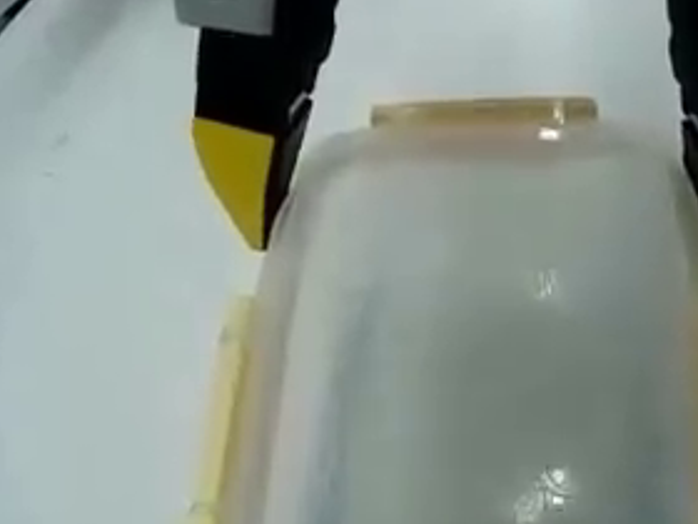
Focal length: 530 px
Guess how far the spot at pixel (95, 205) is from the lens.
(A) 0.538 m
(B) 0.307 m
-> B
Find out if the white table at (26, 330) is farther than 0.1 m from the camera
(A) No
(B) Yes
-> B
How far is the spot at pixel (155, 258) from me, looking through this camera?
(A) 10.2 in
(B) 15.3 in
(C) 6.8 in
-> A
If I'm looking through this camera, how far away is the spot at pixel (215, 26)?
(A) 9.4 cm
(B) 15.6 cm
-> A
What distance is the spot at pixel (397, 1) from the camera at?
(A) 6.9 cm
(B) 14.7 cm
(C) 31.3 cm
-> C
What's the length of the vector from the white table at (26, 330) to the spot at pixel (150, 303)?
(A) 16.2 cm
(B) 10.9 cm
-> B
